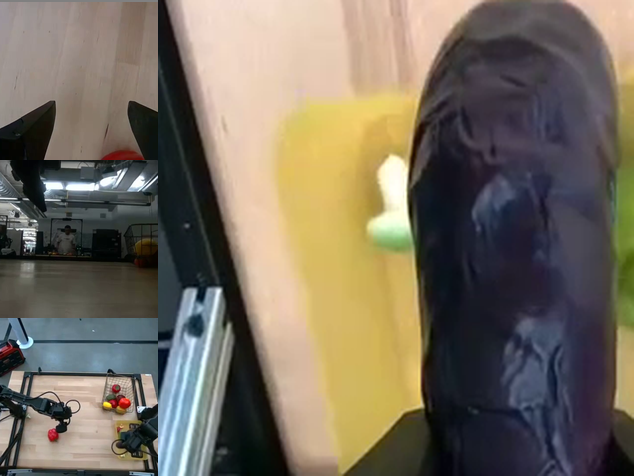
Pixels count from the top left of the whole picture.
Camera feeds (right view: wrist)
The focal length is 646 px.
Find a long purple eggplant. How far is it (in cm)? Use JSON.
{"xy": [514, 317], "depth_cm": 8.3}
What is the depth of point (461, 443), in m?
0.086
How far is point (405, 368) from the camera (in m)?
0.308
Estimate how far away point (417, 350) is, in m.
0.303
